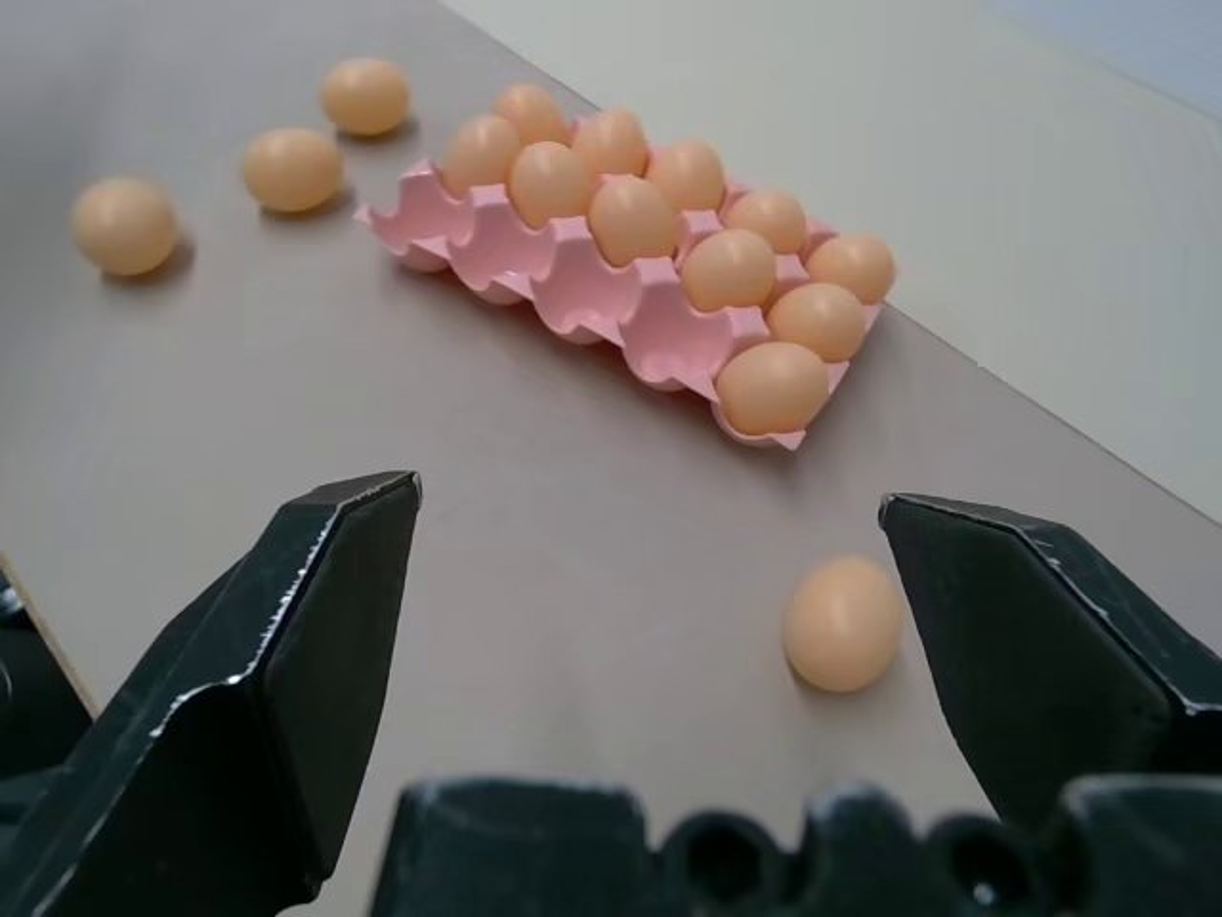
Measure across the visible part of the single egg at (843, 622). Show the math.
True span ≈ 4.6 cm
Endpoints: (843, 554), (843, 692)
Apparent span = 692 − 554 = 138 px
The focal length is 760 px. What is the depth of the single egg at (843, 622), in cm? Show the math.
Depth = focal length × true span ÷ apparent span = 760 × 4.6 ÷ 138 = 25.3 cm
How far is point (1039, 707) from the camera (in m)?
0.071
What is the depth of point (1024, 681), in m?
0.073
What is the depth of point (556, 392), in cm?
32.9
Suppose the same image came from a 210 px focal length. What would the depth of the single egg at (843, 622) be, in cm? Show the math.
Depth = focal length × true span ÷ apparent span = 210 × 4.6 ÷ 138 = 7.0 cm
